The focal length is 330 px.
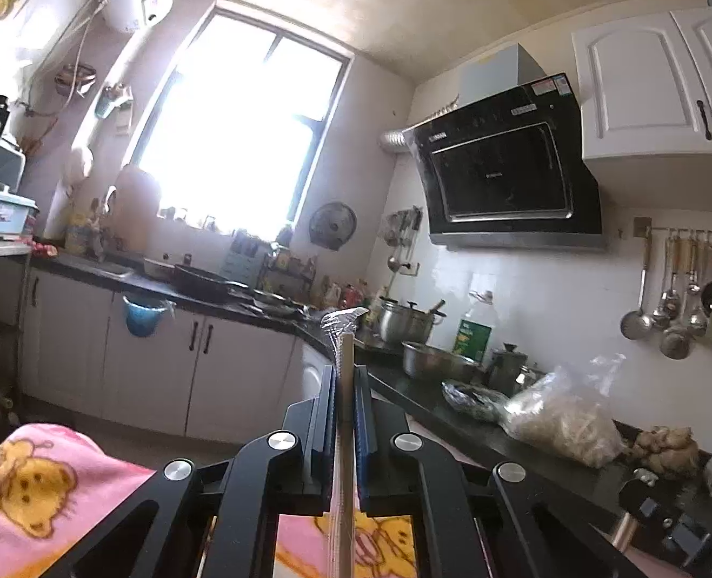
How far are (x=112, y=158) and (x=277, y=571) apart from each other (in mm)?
1992

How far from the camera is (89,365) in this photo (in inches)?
40.52

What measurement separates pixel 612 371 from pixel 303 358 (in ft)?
3.739

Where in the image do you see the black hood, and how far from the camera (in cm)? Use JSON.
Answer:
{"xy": [506, 169], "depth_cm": 110.8}

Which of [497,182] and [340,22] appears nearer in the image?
[497,182]

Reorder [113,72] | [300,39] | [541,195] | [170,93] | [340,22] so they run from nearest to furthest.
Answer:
[541,195] → [113,72] → [170,93] → [340,22] → [300,39]

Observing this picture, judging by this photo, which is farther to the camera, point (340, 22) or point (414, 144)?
point (340, 22)

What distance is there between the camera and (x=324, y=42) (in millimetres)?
1970

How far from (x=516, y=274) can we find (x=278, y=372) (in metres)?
1.099

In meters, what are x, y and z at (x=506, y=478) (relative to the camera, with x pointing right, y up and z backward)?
(0.034, -0.042, -0.060)

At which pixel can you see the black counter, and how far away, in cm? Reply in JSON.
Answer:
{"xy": [428, 397], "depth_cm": 77.8}

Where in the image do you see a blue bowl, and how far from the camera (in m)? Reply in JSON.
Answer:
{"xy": [144, 318], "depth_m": 1.058}

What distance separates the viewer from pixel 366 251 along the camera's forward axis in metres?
2.185

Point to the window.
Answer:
[241, 126]

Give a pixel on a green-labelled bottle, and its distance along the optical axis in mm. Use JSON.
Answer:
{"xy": [477, 331], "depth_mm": 1143}

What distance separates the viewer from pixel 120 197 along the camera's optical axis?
1413mm

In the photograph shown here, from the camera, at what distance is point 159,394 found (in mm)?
1191

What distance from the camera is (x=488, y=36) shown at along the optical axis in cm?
152.1

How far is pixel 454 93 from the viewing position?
1853mm

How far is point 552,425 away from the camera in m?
0.520

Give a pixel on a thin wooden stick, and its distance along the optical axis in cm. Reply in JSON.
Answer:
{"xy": [346, 495], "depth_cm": 9.6}

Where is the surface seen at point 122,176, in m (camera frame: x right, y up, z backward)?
(-1.266, 0.630, -1.422)

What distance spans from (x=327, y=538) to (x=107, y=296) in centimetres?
120.1
